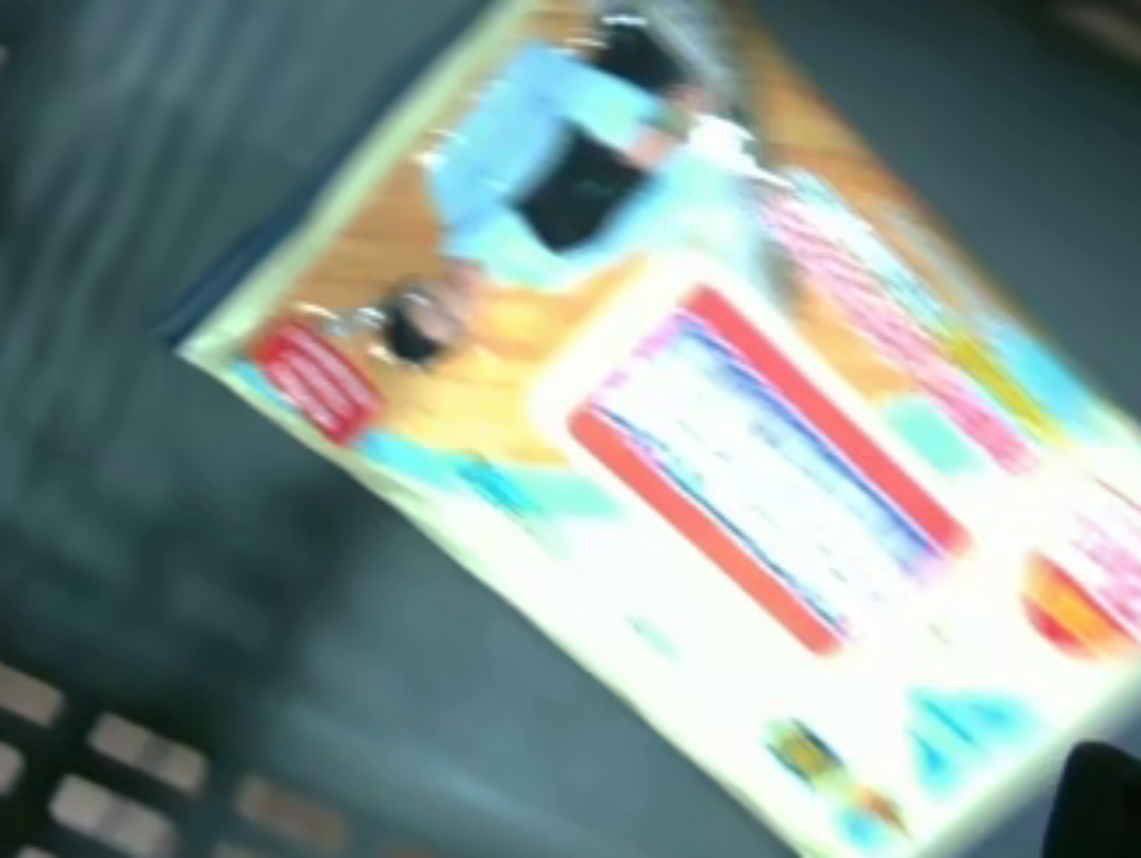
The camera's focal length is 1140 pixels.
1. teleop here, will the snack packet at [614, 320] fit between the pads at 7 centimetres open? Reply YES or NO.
NO.
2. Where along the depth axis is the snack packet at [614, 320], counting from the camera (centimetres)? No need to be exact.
Roughly 24 centimetres from the viewpoint.
